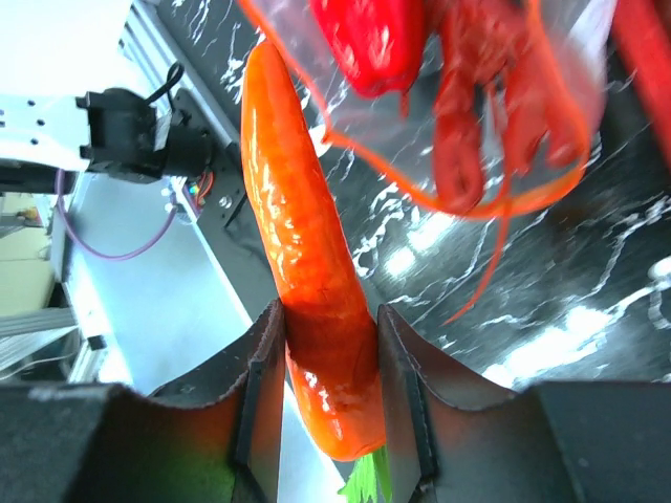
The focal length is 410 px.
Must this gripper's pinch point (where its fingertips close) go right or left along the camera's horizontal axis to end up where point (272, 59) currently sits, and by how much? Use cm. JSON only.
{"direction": "left", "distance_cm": 1.8}

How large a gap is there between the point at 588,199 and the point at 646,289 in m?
0.066

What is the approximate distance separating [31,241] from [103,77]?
269.4 centimetres

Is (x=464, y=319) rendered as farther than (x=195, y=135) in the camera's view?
No

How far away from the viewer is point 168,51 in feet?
1.871

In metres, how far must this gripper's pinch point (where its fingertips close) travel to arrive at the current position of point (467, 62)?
0.191

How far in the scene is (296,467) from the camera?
457 millimetres

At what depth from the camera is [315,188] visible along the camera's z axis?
4.90 inches

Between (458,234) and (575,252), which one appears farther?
(458,234)

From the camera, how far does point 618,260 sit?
261 millimetres

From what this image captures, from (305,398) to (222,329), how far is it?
0.412 metres

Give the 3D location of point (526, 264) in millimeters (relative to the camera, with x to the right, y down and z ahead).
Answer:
(135, 6, 295)

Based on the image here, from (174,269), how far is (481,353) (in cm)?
44.5

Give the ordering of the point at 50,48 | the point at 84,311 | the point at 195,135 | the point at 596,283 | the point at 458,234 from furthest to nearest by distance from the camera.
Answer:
the point at 84,311
the point at 50,48
the point at 195,135
the point at 458,234
the point at 596,283

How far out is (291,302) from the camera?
13.3 centimetres

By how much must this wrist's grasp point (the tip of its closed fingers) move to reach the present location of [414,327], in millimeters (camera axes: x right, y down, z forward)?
(67, 42, 206)

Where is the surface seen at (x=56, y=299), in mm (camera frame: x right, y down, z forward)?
(-2221, 339, 3181)

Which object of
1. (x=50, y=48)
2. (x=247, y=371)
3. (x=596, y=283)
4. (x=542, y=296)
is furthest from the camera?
(x=50, y=48)

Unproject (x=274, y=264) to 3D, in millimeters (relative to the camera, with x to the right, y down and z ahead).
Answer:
(-21, 3, 134)

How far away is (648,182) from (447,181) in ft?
0.426

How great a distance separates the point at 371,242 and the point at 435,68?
154mm

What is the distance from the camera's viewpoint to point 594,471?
0.098ft

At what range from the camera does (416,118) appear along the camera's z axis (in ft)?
1.119

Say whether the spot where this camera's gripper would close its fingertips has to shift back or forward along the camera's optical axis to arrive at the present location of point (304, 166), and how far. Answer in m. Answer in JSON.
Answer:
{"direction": "back", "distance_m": 0.027}

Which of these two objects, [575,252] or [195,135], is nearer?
[575,252]

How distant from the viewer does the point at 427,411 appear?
0.067 m

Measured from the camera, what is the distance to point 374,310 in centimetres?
38.0
